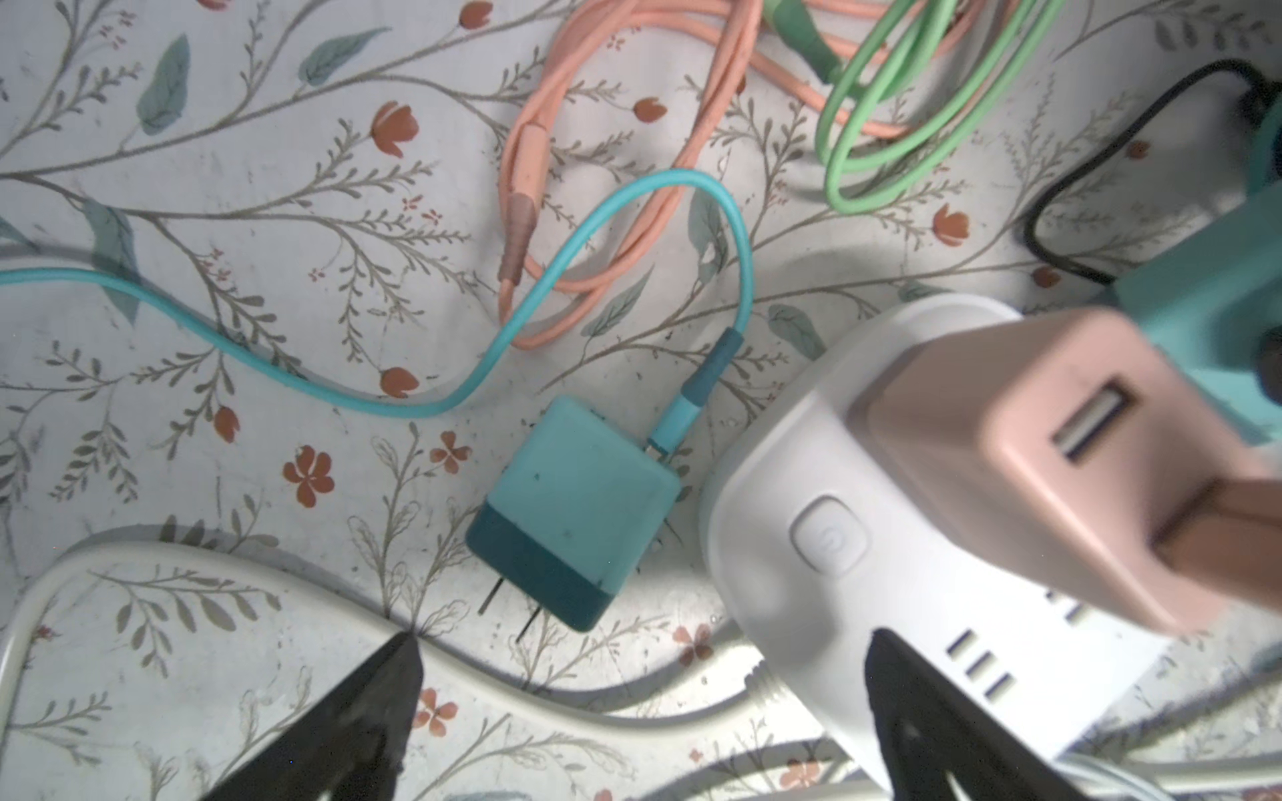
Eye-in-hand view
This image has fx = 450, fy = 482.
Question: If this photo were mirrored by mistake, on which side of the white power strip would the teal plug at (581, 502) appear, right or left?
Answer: right

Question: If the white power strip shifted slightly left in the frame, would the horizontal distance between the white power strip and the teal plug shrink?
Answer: yes

